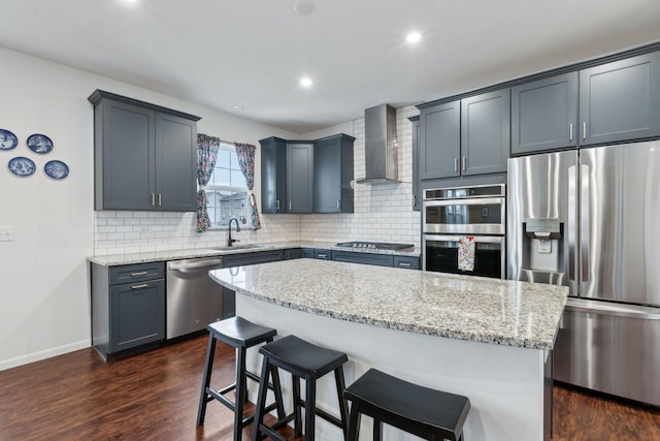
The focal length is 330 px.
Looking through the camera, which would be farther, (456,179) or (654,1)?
(456,179)

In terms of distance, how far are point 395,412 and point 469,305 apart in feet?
1.86

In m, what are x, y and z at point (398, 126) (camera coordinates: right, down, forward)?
(0.89, -1.22, 4.25)

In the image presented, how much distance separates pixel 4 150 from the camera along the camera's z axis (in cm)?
277

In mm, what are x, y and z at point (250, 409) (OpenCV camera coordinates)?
(-525, 1240, 2141)

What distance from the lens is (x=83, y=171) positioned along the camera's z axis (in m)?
3.20

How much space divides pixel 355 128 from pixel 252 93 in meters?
1.64

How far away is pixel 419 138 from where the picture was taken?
12.0ft

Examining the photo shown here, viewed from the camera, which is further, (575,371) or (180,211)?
(180,211)

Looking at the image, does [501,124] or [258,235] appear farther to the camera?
[258,235]

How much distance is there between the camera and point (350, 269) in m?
2.39

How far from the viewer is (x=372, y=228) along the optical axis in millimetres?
4609

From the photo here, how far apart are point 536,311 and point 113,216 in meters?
3.77

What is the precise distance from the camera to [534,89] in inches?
108

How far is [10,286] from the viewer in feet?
9.25

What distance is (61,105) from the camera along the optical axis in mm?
3070

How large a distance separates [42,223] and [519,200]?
13.8 feet

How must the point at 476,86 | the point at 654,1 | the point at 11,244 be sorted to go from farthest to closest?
the point at 476,86, the point at 11,244, the point at 654,1

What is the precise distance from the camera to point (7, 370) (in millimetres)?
2748

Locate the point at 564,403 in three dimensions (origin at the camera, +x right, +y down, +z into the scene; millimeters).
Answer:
(1657, 1289, 2301)

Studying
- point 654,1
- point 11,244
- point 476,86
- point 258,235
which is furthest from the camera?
point 258,235

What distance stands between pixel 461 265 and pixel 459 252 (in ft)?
0.41

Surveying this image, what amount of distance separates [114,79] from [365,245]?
332 centimetres
